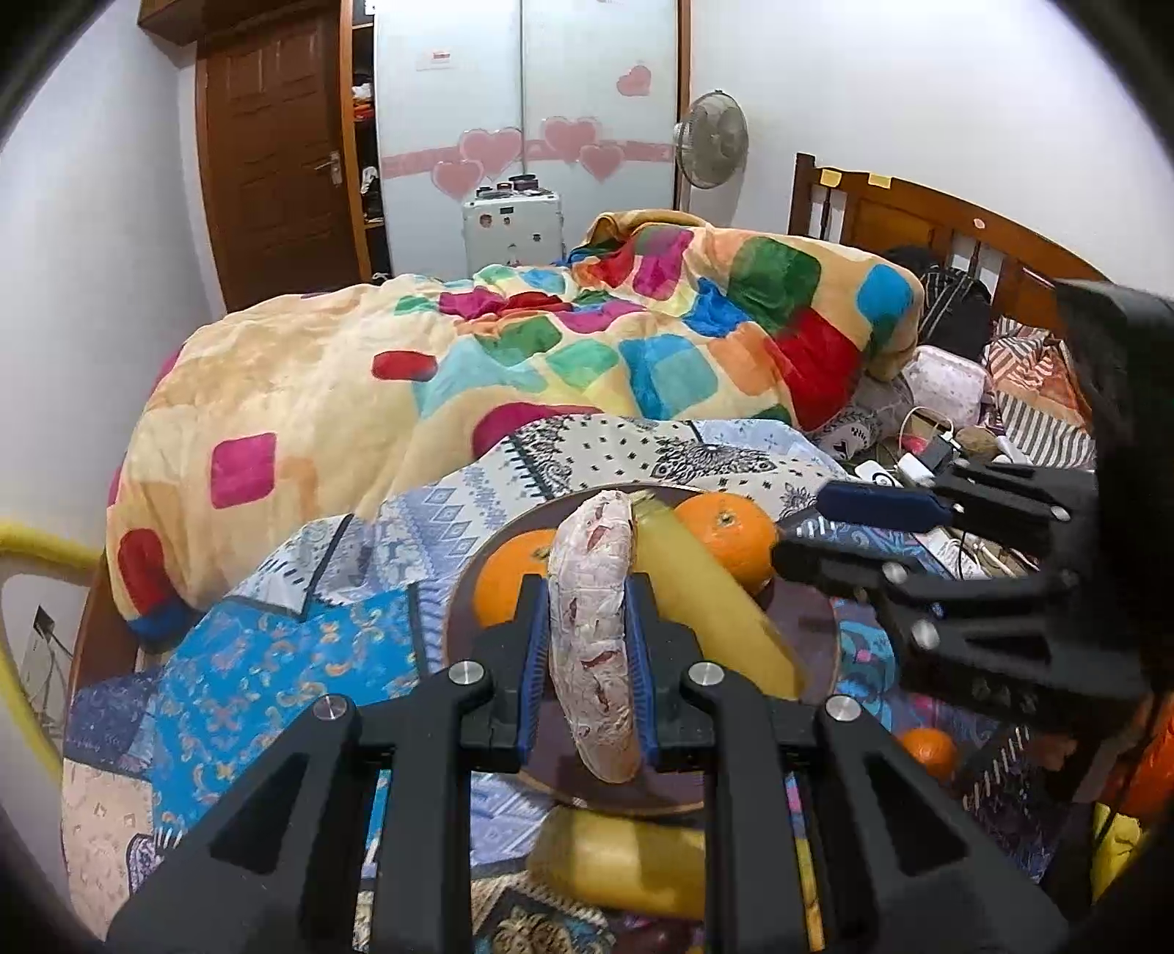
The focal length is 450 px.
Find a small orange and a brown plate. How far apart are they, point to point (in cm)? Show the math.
Small orange: at (523, 555), depth ≈ 19.1 cm
Brown plate: at (800, 610), depth ≈ 20.6 cm
Difference in the image plane ≈ 14.2 cm
Depth difference = 20.6 - 19.1 = 1.5 cm
Straight-line distance = √(difference in the image plane² + depth difference²) = √(14.2² + 1.5²) = 14.3 cm
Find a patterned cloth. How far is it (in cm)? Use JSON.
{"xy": [291, 412], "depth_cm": 42.6}
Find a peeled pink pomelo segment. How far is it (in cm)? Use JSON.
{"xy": [588, 561], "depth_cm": 12.8}
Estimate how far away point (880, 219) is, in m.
1.02
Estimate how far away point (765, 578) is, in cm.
20.6
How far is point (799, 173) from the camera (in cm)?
122.5
